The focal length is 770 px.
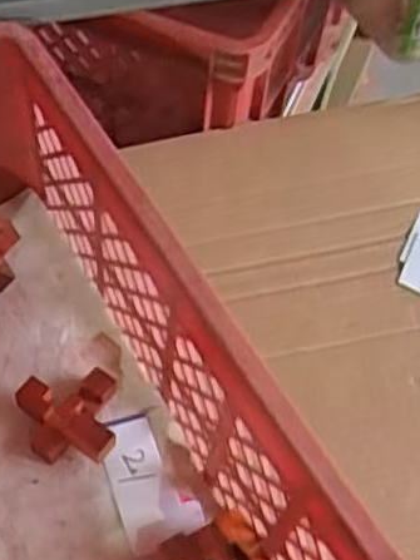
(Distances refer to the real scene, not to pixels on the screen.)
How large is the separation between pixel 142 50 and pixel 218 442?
0.379 meters

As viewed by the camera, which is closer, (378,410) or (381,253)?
(378,410)

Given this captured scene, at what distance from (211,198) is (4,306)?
0.215 meters

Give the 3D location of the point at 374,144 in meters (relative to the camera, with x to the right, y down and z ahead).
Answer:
(0.145, -0.119, 0.758)

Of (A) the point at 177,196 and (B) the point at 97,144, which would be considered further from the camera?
(A) the point at 177,196

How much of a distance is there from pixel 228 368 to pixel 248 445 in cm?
4.7

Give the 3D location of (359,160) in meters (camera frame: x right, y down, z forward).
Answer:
(0.130, -0.103, 0.746)

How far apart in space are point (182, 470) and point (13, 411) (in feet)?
0.446

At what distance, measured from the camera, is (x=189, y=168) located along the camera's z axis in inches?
28.84

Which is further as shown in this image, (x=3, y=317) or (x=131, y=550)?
(x=3, y=317)

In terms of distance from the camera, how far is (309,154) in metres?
0.746

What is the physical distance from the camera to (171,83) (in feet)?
2.404

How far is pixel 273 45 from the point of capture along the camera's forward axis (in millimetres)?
706

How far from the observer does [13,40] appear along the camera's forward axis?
21.40 inches

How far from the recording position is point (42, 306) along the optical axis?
62.7 cm

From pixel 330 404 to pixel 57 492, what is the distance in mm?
226

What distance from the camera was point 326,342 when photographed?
651 millimetres

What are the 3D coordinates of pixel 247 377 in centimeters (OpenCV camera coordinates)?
(2.0, 5.4, 42.4)

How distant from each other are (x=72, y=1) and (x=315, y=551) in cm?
40.8

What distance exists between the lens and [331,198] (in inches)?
28.56

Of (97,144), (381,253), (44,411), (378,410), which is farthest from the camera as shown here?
(381,253)

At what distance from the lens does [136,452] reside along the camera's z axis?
558mm

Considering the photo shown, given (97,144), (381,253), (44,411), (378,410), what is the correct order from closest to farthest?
(97,144) → (44,411) → (378,410) → (381,253)
